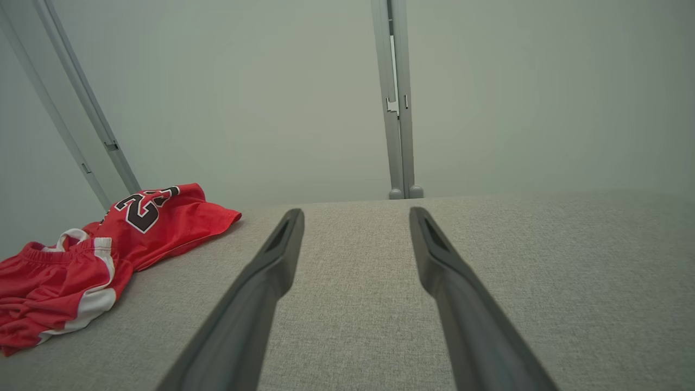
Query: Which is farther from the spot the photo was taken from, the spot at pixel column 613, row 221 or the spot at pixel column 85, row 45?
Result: spot at pixel column 85, row 45
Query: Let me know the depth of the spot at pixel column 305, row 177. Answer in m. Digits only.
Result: 0.759
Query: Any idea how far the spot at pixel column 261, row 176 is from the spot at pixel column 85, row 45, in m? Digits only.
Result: 0.596
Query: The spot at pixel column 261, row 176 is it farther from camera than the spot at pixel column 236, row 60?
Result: Yes.
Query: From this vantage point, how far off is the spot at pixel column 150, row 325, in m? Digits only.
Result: 0.268
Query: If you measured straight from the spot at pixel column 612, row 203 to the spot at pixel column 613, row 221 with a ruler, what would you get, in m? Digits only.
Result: 0.053
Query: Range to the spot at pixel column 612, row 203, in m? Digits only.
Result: 0.342
